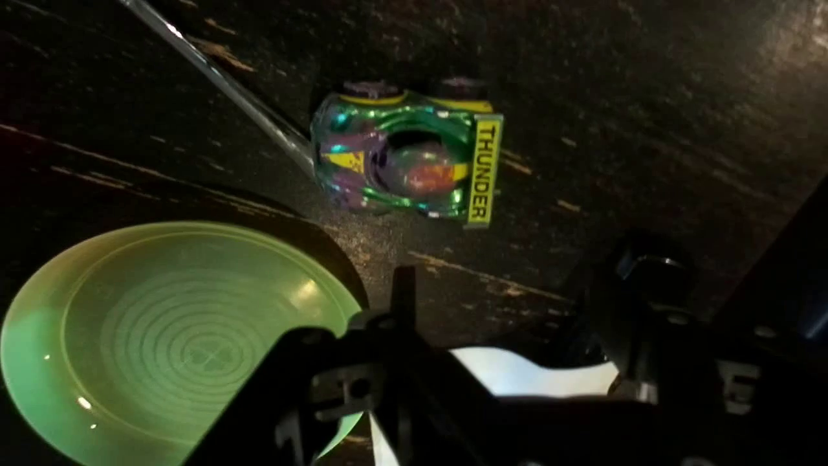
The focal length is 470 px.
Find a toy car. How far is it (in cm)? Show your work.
Pixel: (406, 144)
Endpoints: (311, 132), (498, 156)
Apparent size = sqrt((498 - 311)**2 + (156 - 132)**2) = 189 px
Actual size ~ 8.1 cm
Distance = focal length * actual size / apparent size = 470 * 8.1 / 189 = 20.1 cm
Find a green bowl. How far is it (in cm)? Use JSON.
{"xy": [147, 319], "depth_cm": 26.0}
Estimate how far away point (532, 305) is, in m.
0.30
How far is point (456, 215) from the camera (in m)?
0.21
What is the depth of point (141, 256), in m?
0.24
